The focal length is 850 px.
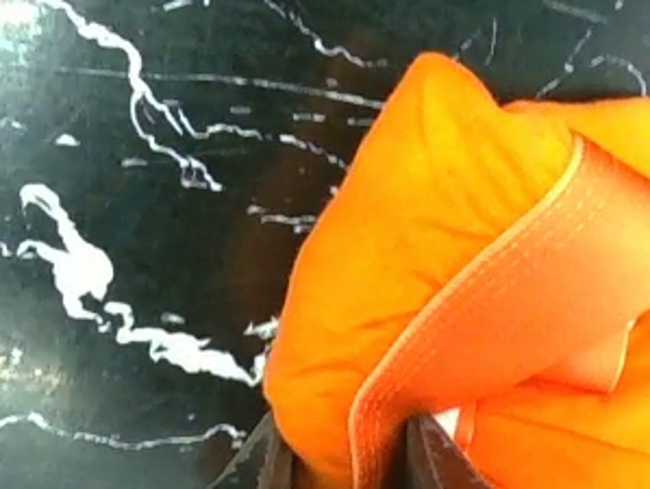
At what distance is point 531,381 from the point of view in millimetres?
139

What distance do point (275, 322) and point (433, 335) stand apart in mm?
38

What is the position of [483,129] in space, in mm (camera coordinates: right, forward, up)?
(21, 114, 15)

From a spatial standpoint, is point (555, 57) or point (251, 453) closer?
point (251, 453)

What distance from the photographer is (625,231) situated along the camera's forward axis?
0.391 ft

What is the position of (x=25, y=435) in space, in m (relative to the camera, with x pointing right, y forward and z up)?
(-0.051, 0.145, -0.033)

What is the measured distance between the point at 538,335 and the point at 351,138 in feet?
0.146

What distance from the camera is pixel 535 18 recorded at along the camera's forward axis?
143 millimetres

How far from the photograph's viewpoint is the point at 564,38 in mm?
145

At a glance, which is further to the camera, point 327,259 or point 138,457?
point 138,457

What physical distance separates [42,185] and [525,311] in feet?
0.248

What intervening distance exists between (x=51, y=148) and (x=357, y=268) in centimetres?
5.1

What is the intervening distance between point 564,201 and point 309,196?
46 mm

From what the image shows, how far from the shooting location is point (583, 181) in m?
0.113

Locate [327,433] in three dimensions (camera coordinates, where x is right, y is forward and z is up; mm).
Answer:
(0, 119, -27)

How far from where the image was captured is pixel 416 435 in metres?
0.125

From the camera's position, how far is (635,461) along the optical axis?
0.464ft

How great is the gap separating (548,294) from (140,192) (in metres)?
0.065

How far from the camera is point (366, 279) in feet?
0.387

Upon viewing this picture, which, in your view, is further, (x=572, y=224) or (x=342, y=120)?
(x=342, y=120)

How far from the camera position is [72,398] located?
145mm
